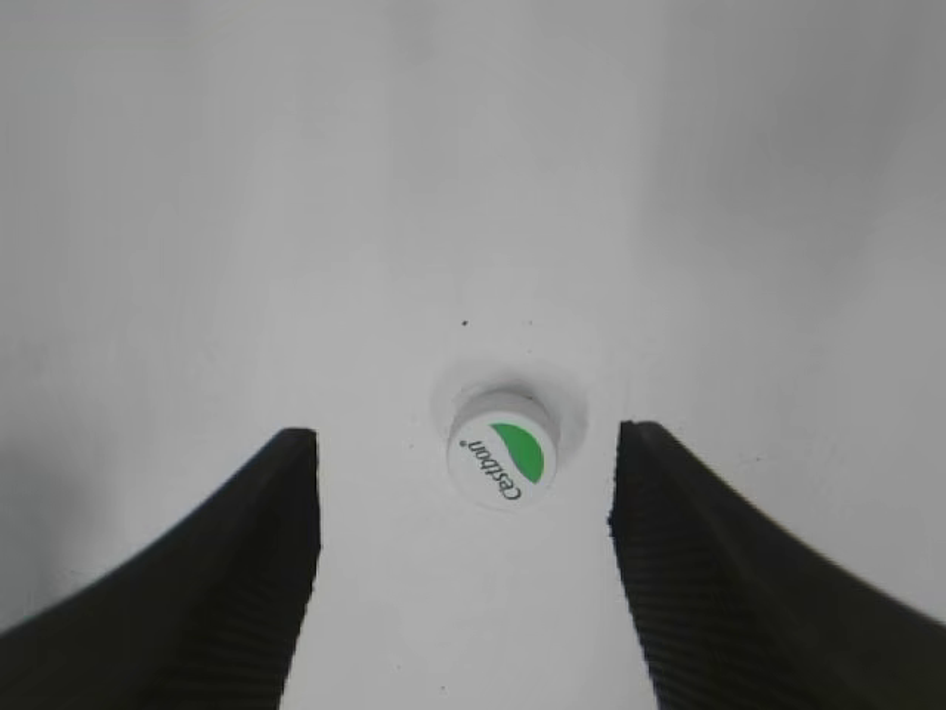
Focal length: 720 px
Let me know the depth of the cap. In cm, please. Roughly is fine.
Around 20 cm.
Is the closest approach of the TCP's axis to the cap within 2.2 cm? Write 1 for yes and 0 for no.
0
